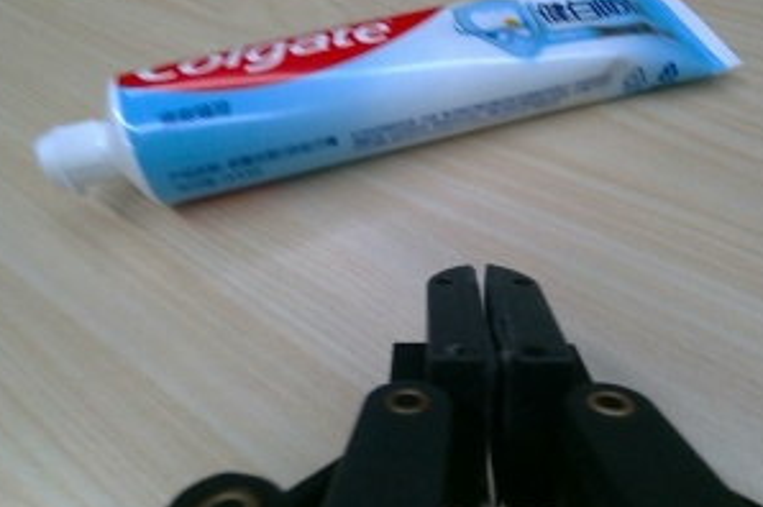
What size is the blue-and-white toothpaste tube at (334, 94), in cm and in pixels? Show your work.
Real size ≈ 20.3 cm
Opposite edges: (42, 163), (690, 12)
Size in pixels = √((690 − 42)² + (163 − 12)²) = 665 px
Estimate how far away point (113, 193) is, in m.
0.174
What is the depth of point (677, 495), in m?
0.053
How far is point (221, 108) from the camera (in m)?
0.146
